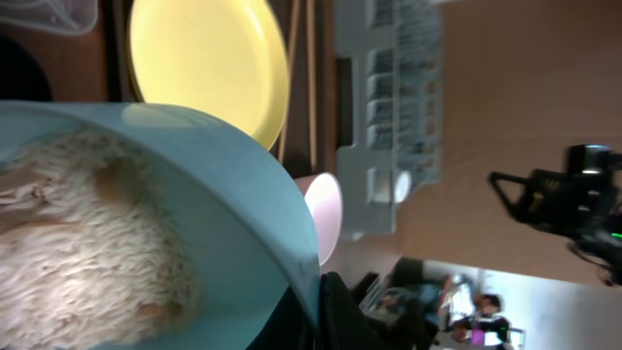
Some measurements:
[request] What is the depth value of the point at column 248, row 206 in mm?
[reply] 77
[request] How much greater is the camera distance to the point at column 454, row 201 than to the point at column 5, row 157 in mm?
[reply] 894
[request] Which one is closer up, the point at column 342, row 19 or the point at column 402, row 137?
[reply] point at column 342, row 19
[request] how far between the point at column 342, row 19 and the point at column 248, row 206
Report lengths in mm.
[reply] 507
[request] closest to cam between the point at column 495, row 103 and the point at column 256, row 206?
[reply] point at column 256, row 206
[request] How long would a straight line from the point at column 5, row 157 to the point at column 402, row 137 be in mm?
[reply] 848
[request] Straight-line distance, the point at column 495, row 103 to the point at column 454, row 201 in mm?
[reply] 313
